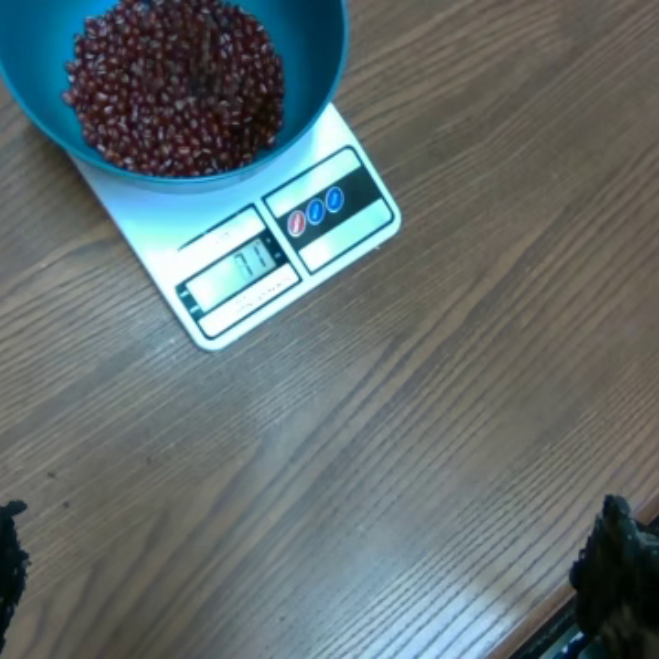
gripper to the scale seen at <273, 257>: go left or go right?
Looks like left.
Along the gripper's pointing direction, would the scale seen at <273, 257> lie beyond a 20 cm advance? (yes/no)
yes
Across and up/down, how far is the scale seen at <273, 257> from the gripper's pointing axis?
Shift 2.4 cm to the left and 4.7 cm down.
